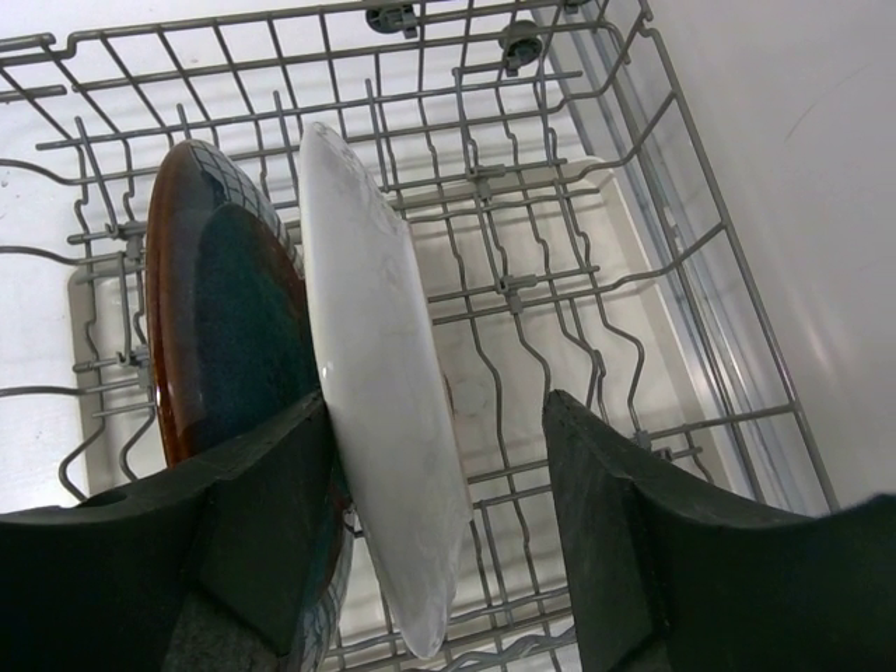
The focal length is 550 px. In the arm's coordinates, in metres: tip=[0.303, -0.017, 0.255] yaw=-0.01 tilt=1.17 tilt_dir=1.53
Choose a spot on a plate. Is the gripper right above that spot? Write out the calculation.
Plate: pixel (371, 328)
Spot straight below the gripper: (437, 409)
Gap right in the image ≈ -0.018 m
Gap up in the image ≈ 0.019 m
Image right, in the arm's axes = (cos(yaw), sin(yaw)) = (cos(-0.01), sin(-0.01)) = (1.000, -0.010)
Image up, in the arm's axes = (-sin(yaw), cos(yaw)) = (0.010, 1.000)
Move = gap right × image right + gap up × image up = -0.018 × (1.000, -0.010) + 0.019 × (0.010, 1.000) = (-0.018, 0.019) m
New position = tip + move = (0.303, -0.017) + (-0.018, 0.019) = (0.285, 0.002) m
Length of the move = √((-0.018)² + 0.019²) = 0.026 m
Lined up (within 0.02 m)? 0.026 ≥ 0.02, so no
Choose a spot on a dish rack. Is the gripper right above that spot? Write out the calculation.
Dish rack: pixel (524, 129)
Spot straight below the gripper: (437, 409)
Gap right in the image ≈ 0.063 m
Gap up in the image ≈ 0.236 m
Image right, in the arm's axes = (cos(yaw), sin(yaw)) = (cos(-0.01), sin(-0.01)) = (1.000, -0.010)
Image up, in the arm's axes = (-sin(yaw), cos(yaw)) = (0.010, 1.000)
Move = gap right × image right + gap up × image up = 0.063 × (1.000, -0.010) + 0.236 × (0.010, 1.000) = (0.065, 0.235) m
New position = tip + move = (0.303, -0.017) + (0.065, 0.235) = (0.368, 0.218) m
Length of the move = √(0.065² + 0.235²) = 0.244 m
Lined up (within 0.02 m)? 0.244 ≥ 0.02, so no
